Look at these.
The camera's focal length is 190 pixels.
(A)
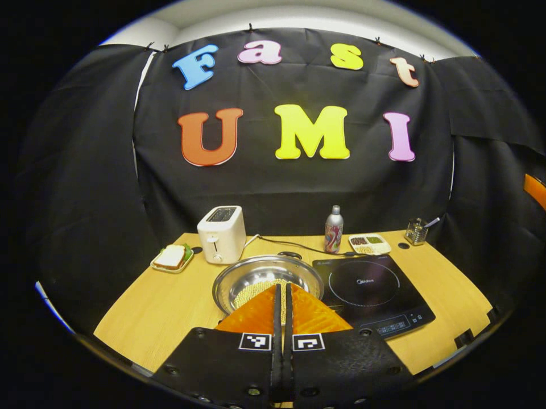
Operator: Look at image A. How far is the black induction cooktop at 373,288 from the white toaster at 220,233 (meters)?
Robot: Somewhere around 0.455 m.
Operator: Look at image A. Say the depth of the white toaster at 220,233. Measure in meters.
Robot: 0.526 m.
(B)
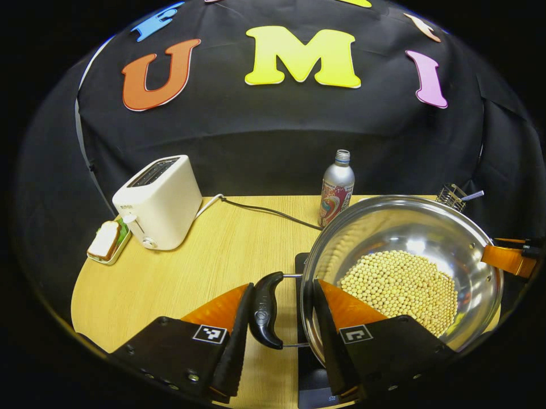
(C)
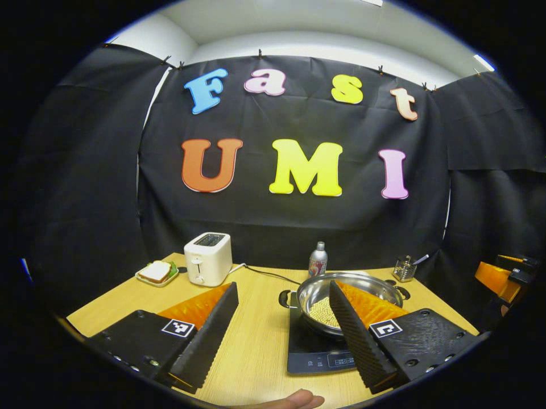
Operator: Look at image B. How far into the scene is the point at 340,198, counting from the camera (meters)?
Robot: About 0.311 m from the camera.
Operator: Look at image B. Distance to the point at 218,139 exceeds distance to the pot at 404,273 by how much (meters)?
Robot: My estimate is 0.334 m.
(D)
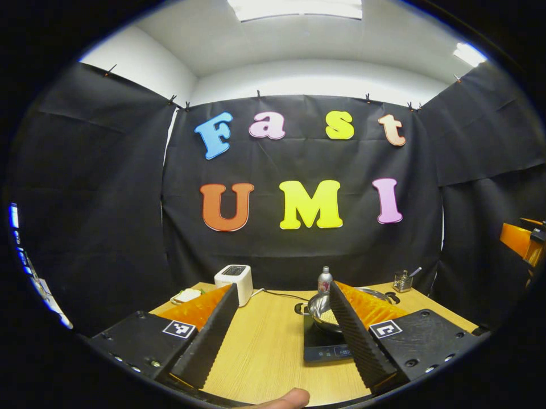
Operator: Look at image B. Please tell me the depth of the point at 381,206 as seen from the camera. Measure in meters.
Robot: Estimated at 0.196 m.
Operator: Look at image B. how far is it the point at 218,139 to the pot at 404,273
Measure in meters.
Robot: About 0.572 m.
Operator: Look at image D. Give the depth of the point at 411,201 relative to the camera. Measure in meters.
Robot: It's 0.837 m away.
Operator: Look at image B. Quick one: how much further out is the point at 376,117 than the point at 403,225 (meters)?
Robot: I'd say 0.237 m.
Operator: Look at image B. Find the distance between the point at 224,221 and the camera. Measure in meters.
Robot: Depth: 0.418 m.
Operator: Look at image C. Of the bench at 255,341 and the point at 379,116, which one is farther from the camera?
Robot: I think the point at 379,116.
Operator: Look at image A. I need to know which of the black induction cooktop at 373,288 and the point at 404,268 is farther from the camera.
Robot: That would be the point at 404,268.
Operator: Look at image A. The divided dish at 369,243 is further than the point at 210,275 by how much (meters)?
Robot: 0.089 m more distance.
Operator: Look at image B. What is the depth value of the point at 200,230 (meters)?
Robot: Somewhere near 0.393 m.
